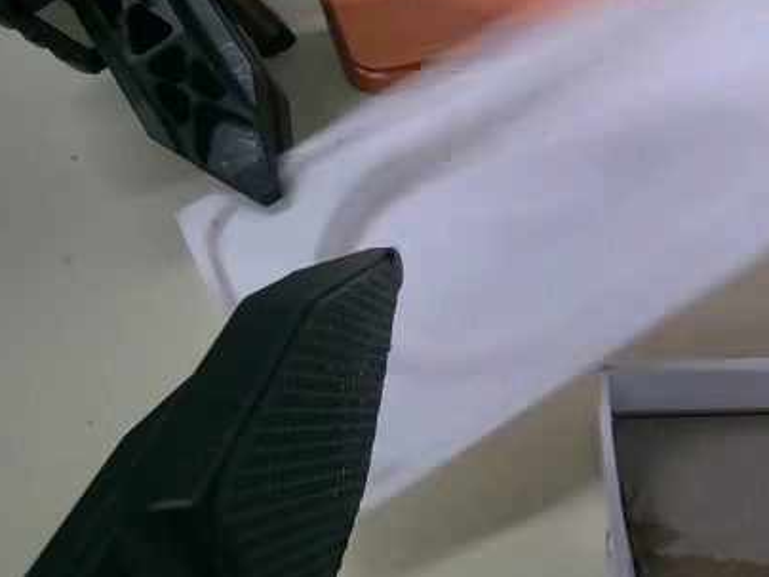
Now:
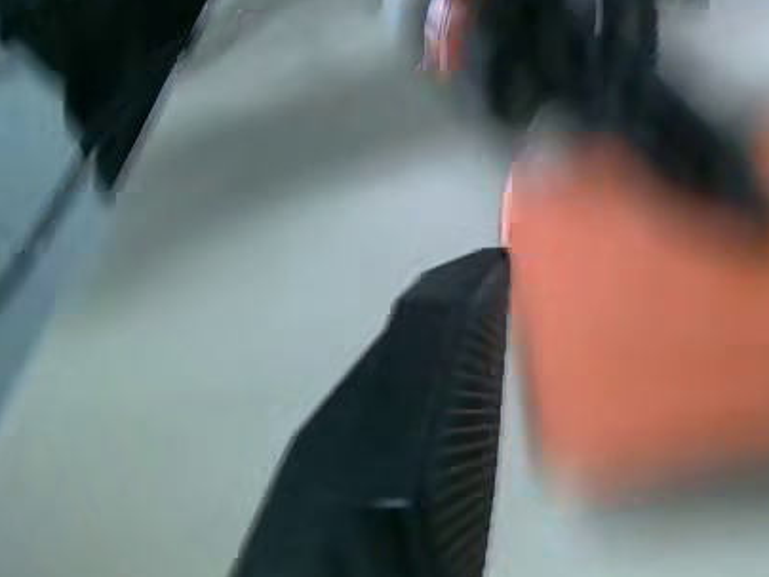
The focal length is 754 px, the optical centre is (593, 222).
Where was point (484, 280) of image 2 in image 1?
on the gripper
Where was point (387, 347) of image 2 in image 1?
on the gripper
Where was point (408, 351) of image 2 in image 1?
on the gripper
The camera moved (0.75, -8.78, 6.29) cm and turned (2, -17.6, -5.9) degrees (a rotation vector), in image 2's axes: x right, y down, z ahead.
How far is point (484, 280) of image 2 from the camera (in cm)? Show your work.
Same point in image 1: it moves with the camera, so can't triangulate
Depth by eye ≈ 8.4 cm
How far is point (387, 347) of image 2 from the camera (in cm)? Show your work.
Same point in image 1: it moves with the camera, so can't triangulate
Depth by eye ≈ 7.1 cm
